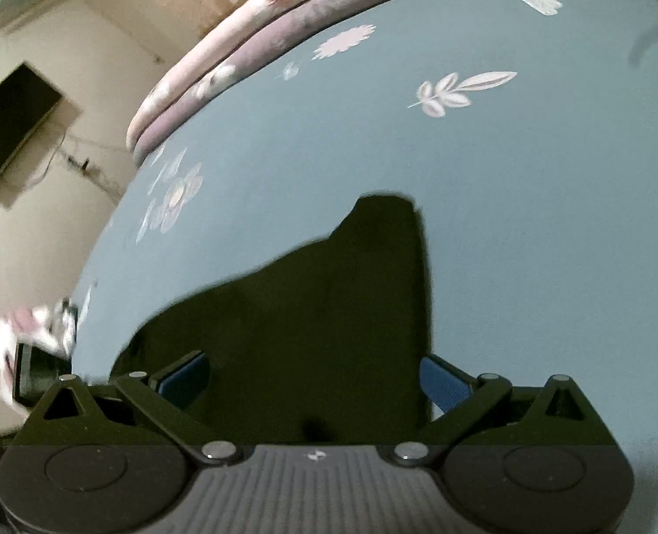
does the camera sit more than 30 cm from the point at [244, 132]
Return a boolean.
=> True
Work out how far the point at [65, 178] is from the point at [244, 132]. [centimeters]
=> 153.4 cm
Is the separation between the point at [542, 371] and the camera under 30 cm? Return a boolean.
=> True
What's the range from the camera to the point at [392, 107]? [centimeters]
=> 32.5 cm
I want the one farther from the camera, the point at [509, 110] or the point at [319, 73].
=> The point at [319, 73]
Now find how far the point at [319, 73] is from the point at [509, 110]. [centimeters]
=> 38.9 cm
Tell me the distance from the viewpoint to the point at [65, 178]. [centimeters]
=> 132.0 cm
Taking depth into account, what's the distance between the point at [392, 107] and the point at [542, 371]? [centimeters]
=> 30.0 cm
